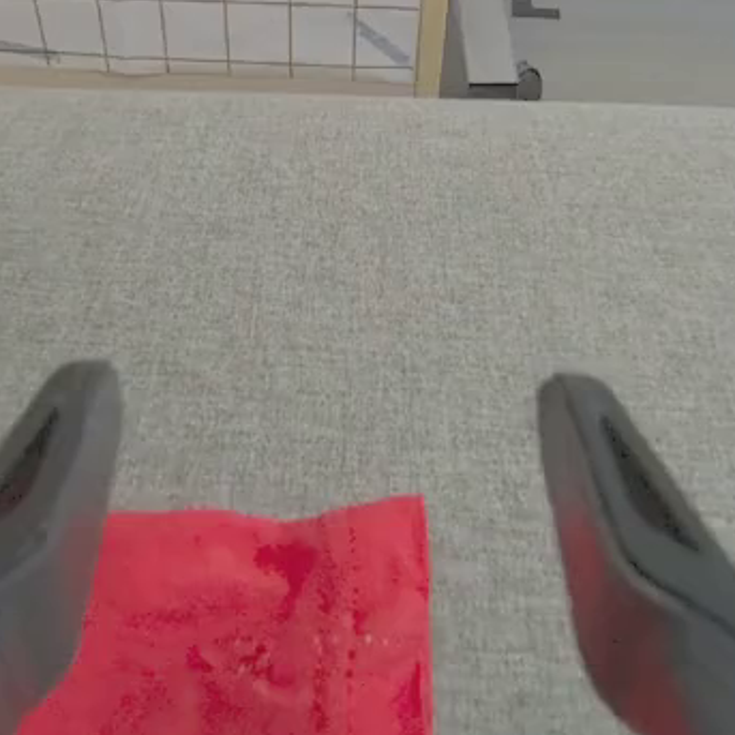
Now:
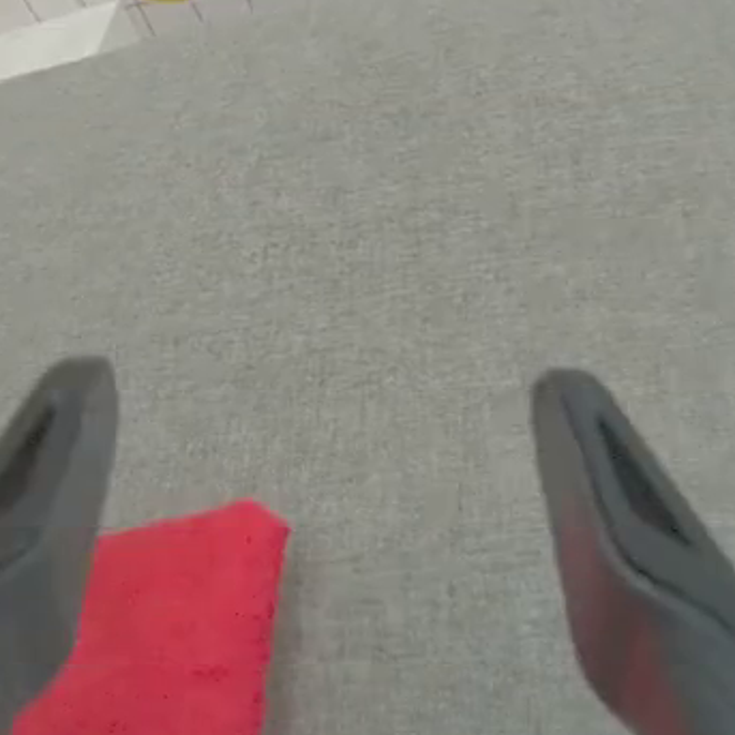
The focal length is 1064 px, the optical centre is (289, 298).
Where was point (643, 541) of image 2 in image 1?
on the gripper
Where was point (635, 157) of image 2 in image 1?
[265, 507]
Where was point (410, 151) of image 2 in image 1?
out of view
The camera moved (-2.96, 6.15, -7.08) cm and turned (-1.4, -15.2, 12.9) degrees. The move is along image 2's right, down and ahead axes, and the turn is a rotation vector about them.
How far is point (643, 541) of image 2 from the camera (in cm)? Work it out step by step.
Match in image 1: it moves with the camera, so can't triangulate
Estimated depth: about 8.4 cm
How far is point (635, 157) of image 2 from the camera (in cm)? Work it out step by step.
Match in image 1: (265, 507)
Lens distortion: small
With the camera's turn undone = (265, 507) rotated by (1.4, 15.2, -12.9) degrees = (596, 455)
Shift in y = 455 - 157 = 298 px
Pixels from centre = 455 - 298 = 157 px
Depth = (focal length * move down - pixels from centre * move ahead) / shift = (1064 * 6.15 - 157 * (-7.08)) / 298 = (6543.6 - (-1111.56)) / 298 = 7655.16 / 298 = 25.7 cm
